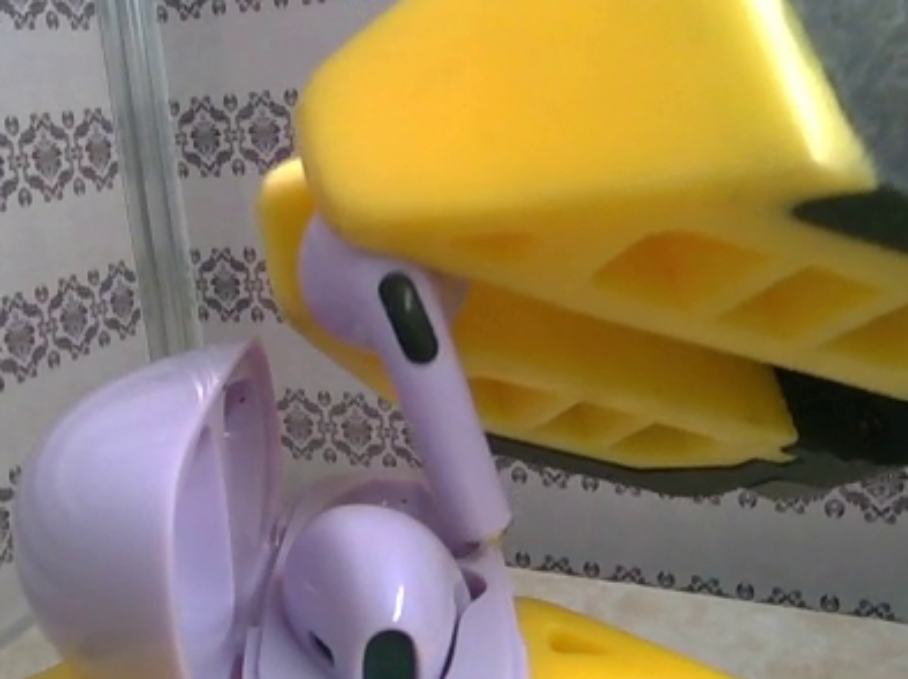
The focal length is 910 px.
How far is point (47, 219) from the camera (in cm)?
73.1
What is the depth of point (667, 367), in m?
0.097
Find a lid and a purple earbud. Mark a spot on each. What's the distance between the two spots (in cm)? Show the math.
Lid: pixel (148, 493), depth ≈ 6.1 cm
Purple earbud: pixel (374, 590), depth ≈ 6.1 cm
Difference in the image plane ≈ 1.7 cm
Depth difference = 6.1 - 6.1 = 0.0 cm
Distance = √(difference in the image plane² + depth difference²) = √(1.7² + 0.0²) = 1.7 cm
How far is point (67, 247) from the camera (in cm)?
75.3
